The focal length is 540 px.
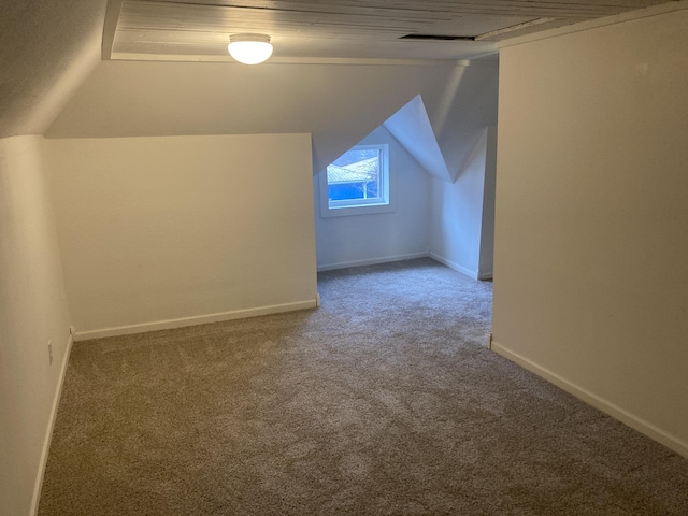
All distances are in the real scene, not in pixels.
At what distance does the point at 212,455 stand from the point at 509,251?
195 centimetres

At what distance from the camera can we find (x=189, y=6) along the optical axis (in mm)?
1803

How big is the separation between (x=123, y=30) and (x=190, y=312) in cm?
226

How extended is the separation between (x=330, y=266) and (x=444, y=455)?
3232 mm

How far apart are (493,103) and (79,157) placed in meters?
3.06

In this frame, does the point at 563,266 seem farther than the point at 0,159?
Yes

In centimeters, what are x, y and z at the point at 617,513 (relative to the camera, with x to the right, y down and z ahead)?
(101, 95, 202)

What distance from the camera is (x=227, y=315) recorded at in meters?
4.12

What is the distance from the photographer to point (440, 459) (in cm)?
236

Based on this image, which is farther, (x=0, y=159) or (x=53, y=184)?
(x=53, y=184)

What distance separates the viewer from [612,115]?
242 cm

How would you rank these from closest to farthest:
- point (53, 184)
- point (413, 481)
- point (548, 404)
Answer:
1. point (413, 481)
2. point (548, 404)
3. point (53, 184)

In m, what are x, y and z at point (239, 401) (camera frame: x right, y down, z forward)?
(-0.56, 0.77, 2.91)

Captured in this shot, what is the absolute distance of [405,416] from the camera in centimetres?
271

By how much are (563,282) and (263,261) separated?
2198mm

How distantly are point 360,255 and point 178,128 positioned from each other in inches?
98.3

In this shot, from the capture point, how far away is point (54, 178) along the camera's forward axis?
353 centimetres

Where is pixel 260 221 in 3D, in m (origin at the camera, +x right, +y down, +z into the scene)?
(-0.62, -0.27, 4.07)

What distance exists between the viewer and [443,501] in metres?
2.11

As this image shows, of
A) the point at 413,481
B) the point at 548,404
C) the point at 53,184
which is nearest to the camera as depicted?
the point at 413,481

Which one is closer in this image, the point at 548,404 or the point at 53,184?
the point at 548,404

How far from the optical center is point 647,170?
2.30 meters

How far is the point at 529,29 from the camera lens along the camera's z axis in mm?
2613
